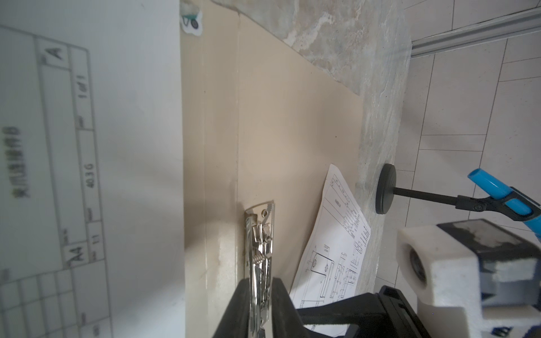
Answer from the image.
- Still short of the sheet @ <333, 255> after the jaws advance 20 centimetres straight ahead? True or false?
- False
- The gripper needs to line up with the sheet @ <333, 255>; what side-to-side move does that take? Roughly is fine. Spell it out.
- Right by ten centimetres
